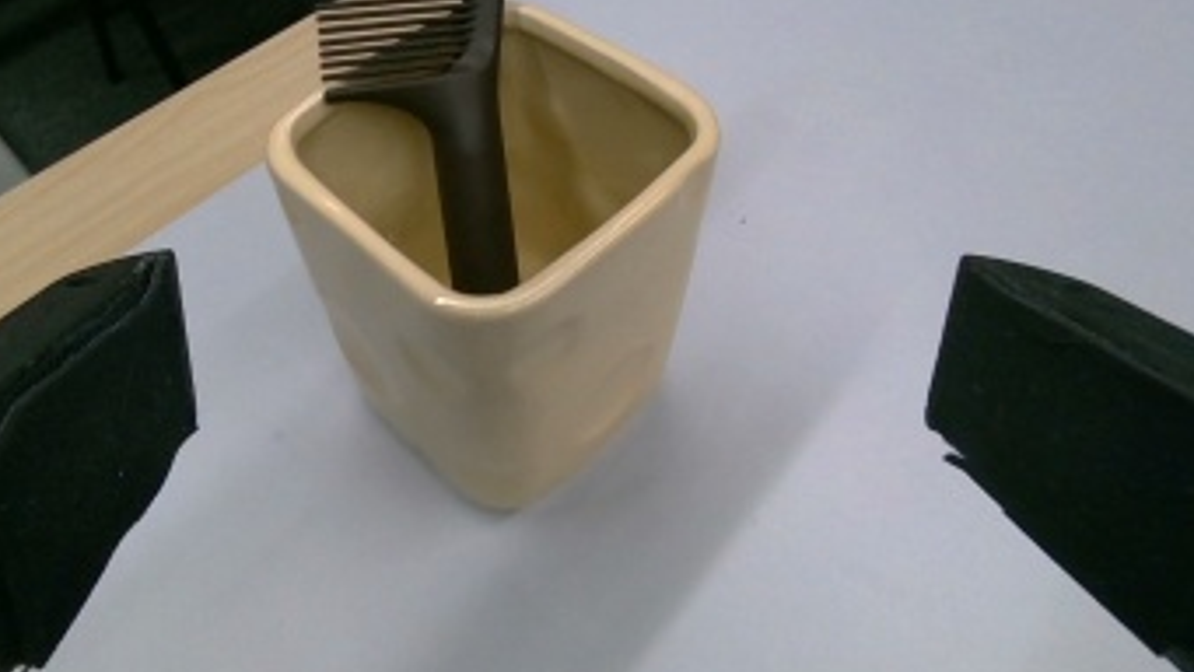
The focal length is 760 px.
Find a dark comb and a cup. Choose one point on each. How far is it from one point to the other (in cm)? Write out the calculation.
Dark comb: pixel (376, 5), depth ≈ 17.5 cm
Cup: pixel (505, 376), depth ≈ 15.7 cm
Offset across the image ≈ 8.8 cm
Depth offset = 17.5 - 15.7 = 1.8 cm
Straight-line distance = sqrt(offset across the image^2 + depth offset^2) = sqrt(8.8^2 + 1.8^2) = 9.0 cm
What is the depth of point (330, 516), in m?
0.229
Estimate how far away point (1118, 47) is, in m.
0.347
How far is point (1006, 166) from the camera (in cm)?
30.4
